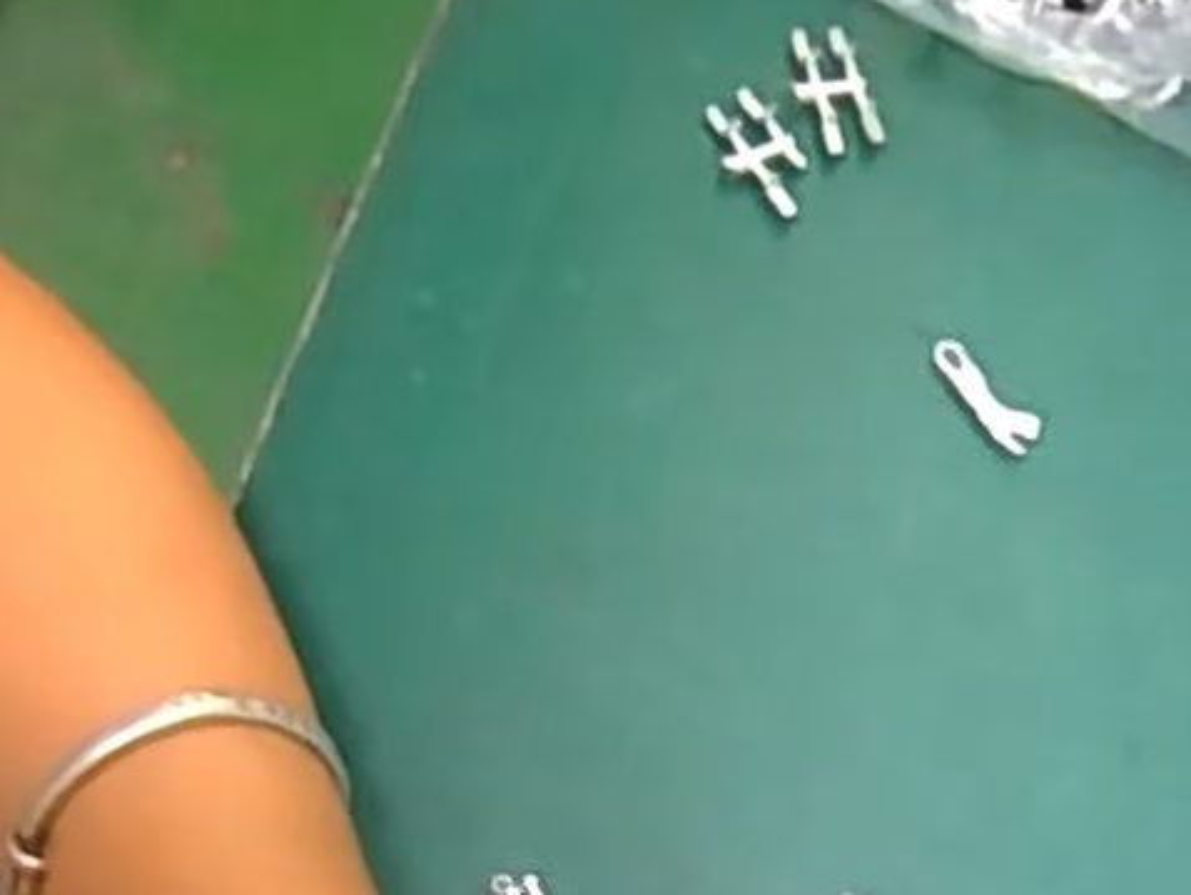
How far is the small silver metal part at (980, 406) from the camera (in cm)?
37.8
